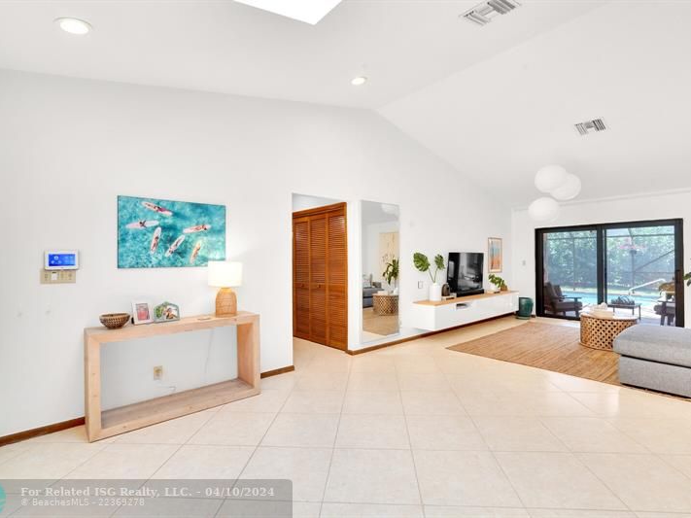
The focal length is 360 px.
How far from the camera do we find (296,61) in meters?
3.10

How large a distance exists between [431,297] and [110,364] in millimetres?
4405

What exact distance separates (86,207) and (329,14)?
2.41 metres

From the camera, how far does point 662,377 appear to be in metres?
3.34

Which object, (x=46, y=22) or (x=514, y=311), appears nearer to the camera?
(x=46, y=22)

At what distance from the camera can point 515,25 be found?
10.1ft

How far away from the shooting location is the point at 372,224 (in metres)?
5.12

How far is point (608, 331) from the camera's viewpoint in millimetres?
4950

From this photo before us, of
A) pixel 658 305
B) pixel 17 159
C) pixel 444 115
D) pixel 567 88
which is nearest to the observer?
pixel 17 159

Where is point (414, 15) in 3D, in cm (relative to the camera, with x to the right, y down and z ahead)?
(52, -182, 265)

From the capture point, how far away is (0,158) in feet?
8.76

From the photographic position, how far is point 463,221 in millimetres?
6795

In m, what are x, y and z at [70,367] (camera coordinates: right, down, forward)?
(-2.18, 0.86, 2.91)

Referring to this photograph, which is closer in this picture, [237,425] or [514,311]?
[237,425]

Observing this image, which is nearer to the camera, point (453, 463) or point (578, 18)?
point (453, 463)

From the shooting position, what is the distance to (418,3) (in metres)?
2.53

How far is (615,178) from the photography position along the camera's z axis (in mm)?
5902

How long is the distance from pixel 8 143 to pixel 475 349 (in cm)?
546

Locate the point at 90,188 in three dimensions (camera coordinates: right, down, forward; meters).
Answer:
(-2.07, -0.58, 2.98)

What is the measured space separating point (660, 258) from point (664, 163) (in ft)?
6.30

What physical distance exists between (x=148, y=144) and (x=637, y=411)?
4878 millimetres

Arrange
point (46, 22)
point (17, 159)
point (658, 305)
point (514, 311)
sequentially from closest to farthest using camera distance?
point (46, 22), point (17, 159), point (658, 305), point (514, 311)

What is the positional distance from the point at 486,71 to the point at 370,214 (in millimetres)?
2223
